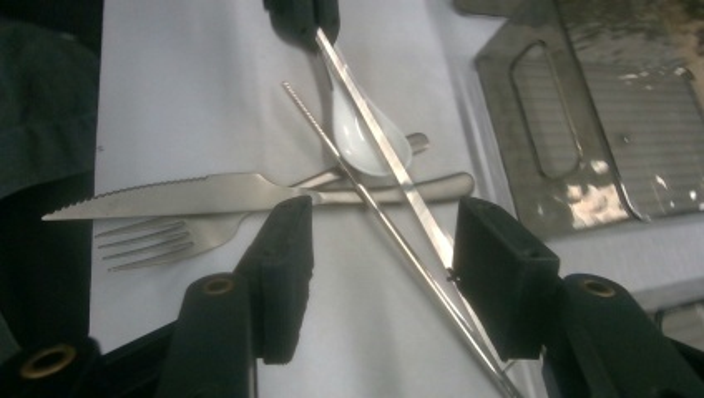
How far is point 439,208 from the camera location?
0.231m

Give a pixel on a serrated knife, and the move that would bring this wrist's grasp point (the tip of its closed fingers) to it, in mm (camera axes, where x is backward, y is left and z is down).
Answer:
[191, 198], offset (-68, 89, -7)

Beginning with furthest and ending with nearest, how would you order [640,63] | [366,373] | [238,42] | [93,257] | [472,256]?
1. [640,63]
2. [238,42]
3. [366,373]
4. [93,257]
5. [472,256]

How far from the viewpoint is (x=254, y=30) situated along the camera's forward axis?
232 millimetres

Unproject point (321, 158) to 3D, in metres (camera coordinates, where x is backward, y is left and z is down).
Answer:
(-0.219, 0.018, -0.025)

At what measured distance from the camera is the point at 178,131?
19.9 centimetres

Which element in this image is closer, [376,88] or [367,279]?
[367,279]

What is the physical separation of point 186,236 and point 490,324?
0.497 ft

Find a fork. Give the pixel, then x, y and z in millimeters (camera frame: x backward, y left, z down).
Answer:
(166,237), at (-178, 91, 19)

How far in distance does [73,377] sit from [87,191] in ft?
0.696

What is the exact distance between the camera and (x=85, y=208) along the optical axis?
165mm

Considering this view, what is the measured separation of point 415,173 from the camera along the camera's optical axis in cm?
23.5

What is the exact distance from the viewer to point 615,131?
298mm

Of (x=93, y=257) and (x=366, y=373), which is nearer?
(x=93, y=257)

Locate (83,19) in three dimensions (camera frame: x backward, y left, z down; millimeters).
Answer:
(-309, 231, -156)

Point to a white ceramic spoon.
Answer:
(366, 131)

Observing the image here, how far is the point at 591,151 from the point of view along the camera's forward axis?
188 mm

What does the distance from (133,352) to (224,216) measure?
130mm

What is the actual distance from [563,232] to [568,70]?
0.093m

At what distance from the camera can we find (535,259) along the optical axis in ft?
0.224
